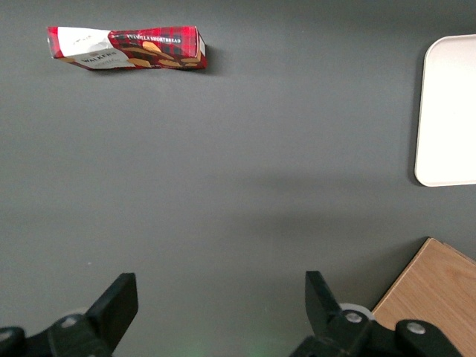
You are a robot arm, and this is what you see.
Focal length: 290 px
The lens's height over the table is 544 millimetres.
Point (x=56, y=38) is 99 millimetres above the table.
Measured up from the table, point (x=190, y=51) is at 98 millimetres.
